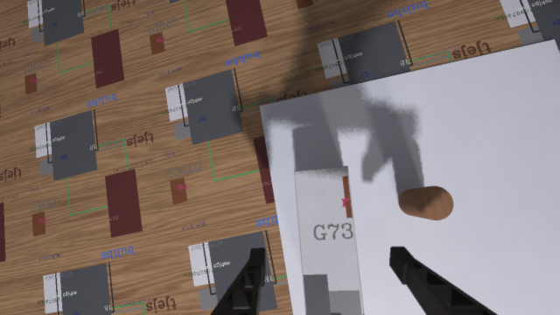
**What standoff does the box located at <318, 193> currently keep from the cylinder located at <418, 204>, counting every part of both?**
0.041 metres

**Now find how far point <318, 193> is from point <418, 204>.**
0.065 metres

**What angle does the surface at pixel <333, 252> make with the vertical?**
90 deg

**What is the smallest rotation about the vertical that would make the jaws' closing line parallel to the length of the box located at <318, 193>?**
86 deg

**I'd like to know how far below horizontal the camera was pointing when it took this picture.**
77 deg

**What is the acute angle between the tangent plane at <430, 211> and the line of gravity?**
90 deg

